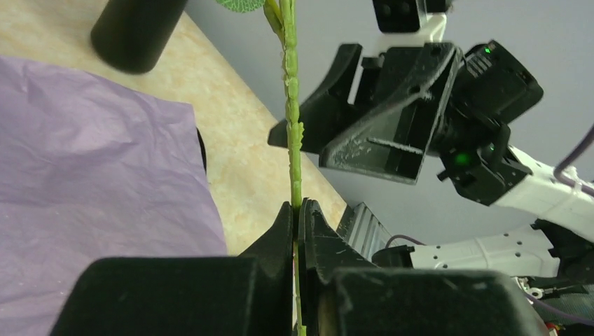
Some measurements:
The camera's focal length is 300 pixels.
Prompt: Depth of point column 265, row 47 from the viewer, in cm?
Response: About 76.4 centimeters

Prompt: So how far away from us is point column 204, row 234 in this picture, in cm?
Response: About 41.4 centimeters

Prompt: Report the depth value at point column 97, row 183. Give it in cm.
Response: About 34.0 centimeters

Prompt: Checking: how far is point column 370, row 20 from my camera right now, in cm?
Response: About 66.5 centimeters

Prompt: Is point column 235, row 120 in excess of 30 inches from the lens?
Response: No

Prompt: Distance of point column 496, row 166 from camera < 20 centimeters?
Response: No

